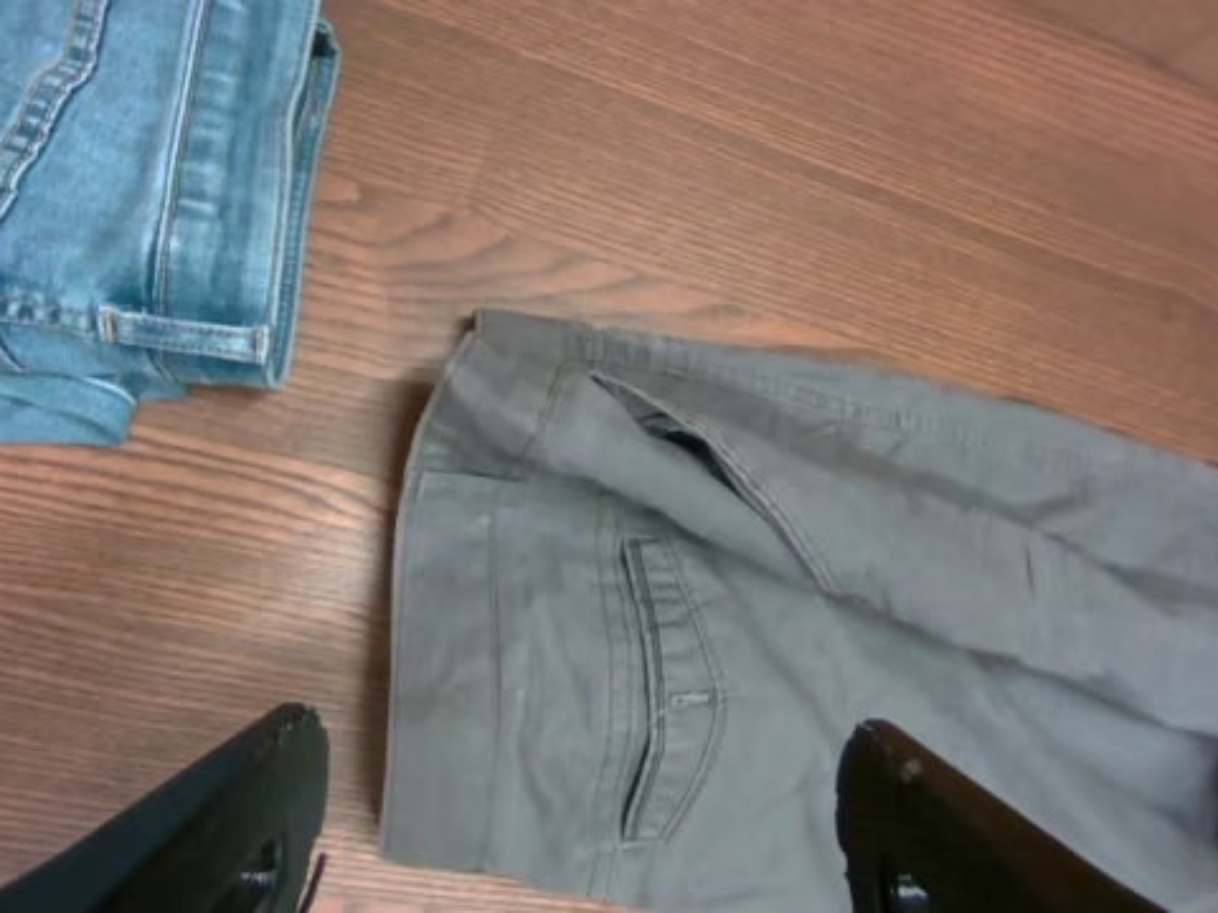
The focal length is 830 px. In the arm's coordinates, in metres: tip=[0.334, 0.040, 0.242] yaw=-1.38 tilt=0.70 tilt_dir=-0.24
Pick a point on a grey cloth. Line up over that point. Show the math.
Grey cloth: pixel (747, 549)
Spot straight below the gripper: (377, 639)
Offset right in the picture ~ 0.158 m
Offset up in the picture ~ 0.039 m
Picture right, in the arm's axes = (cos(yaw), sin(yaw)) = (cos(-1.38), sin(-1.38)) = (0.190, -0.982)
Picture up, in the arm's axes = (-sin(yaw), cos(yaw)) = (0.982, 0.190)
Move = offset right * picture right + offset up * picture up = 0.158 * (0.190, -0.982) + 0.039 * (0.982, 0.190) = (0.068, -0.148) m
Target = tip + move = (0.334, 0.040) + (0.068, -0.148) = (0.402, -0.108) m
Length of the move = sqrt(0.068**2 + (-0.148)**2) = 0.163 m
Lined up to begin with (within 0.02 m)? 0.163 >= 0.02, so no
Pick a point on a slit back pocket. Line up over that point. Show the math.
Slit back pocket: pixel (683, 696)
Spot straight below the gripper: (377, 639)
Offset right in the picture ~ 0.124 m
Offset up in the picture ~ -0.024 m
Picture right, in the arm's axes = (cos(yaw), sin(yaw)) = (cos(-1.38), sin(-1.38)) = (0.190, -0.982)
Picture up, in the arm's axes = (-sin(yaw), cos(yaw)) = (0.982, 0.190)
Move = offset right * picture right + offset up * picture up = 0.124 * (0.190, -0.982) + (-0.024) * (0.982, 0.190) = (0.000, -0.126) m
Target = tip + move = (0.334, 0.040) + (0.000, -0.126) = (0.334, -0.086) m
Length of the move = sqrt(0.000**2 + (-0.126)**2) = 0.126 m
Lined up to begin with (within 0.02 m)? 0.126 >= 0.02, so no
